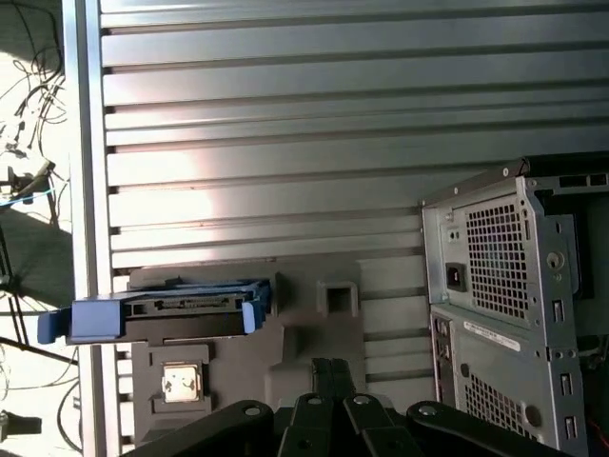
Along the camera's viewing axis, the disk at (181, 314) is 20.7 cm out.
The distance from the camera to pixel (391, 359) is 36.4 cm.
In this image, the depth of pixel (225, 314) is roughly 20.7 cm.
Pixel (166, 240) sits 36.3 cm from the camera.
